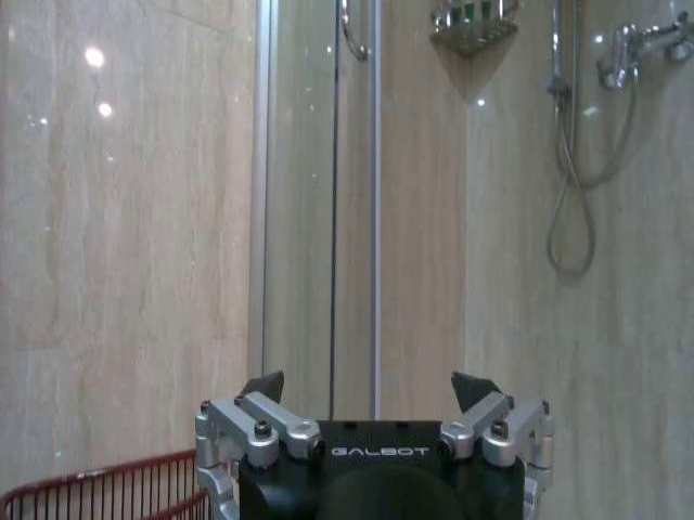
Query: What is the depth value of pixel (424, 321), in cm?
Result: 128.3 cm
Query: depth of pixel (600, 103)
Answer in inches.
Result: 40.6 in
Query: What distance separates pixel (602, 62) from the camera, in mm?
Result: 1012 mm
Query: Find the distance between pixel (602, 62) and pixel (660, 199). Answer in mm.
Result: 335 mm
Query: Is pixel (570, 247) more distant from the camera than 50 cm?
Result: Yes
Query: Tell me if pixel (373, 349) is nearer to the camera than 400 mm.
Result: No
